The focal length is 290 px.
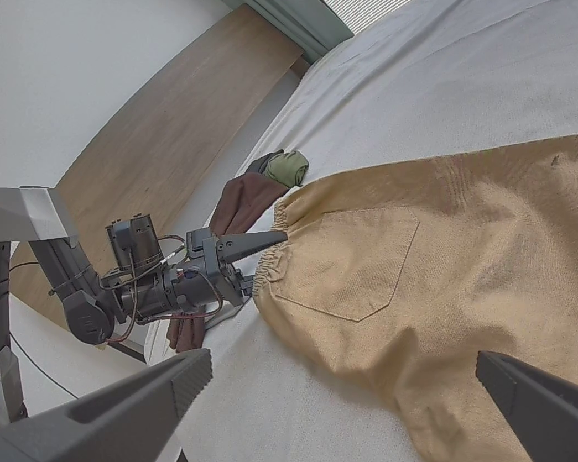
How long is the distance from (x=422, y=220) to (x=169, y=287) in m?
0.296

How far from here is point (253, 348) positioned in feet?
1.241

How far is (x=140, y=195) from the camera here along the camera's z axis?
927 mm

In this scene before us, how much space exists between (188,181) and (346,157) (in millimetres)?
709

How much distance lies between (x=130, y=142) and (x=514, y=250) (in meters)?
1.087

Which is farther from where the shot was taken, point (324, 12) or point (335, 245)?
point (324, 12)

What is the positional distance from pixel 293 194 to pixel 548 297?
295mm

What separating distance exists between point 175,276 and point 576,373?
0.377m

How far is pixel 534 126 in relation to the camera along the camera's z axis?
0.192 metres

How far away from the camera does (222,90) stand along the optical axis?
109.2cm

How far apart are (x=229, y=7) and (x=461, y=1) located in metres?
1.164

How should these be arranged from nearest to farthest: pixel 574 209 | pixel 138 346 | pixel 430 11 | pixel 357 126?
pixel 574 209 → pixel 357 126 → pixel 430 11 → pixel 138 346

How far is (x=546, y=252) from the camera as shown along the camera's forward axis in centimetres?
14.5

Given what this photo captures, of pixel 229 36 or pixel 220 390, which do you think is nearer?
pixel 220 390

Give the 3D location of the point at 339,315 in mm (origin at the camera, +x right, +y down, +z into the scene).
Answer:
(41, 72, 236)

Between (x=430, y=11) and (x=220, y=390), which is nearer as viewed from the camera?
(x=220, y=390)

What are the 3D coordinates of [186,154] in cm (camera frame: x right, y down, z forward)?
(-37.8, -27.0, 101.0)

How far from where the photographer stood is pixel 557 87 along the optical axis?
18.3 centimetres

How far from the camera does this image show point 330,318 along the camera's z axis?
242 millimetres

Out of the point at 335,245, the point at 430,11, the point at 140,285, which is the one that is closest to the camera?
the point at 335,245

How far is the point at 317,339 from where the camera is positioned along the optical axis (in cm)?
23.6

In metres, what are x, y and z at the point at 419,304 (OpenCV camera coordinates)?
(0.091, 0.054, 0.188)

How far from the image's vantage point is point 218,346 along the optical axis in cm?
45.5
